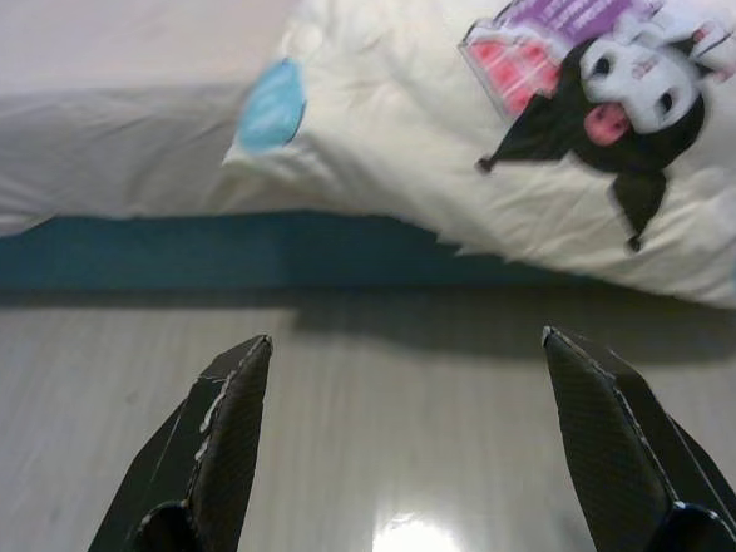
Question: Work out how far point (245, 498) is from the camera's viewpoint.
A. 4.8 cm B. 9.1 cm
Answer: B

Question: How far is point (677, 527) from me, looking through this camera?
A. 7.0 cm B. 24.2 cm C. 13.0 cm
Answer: A

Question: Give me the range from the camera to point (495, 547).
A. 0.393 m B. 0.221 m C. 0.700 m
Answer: C

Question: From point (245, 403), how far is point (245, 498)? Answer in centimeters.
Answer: 1.6 cm

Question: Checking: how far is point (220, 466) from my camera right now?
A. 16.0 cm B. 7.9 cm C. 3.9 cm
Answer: B

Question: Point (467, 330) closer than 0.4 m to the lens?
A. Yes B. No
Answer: B

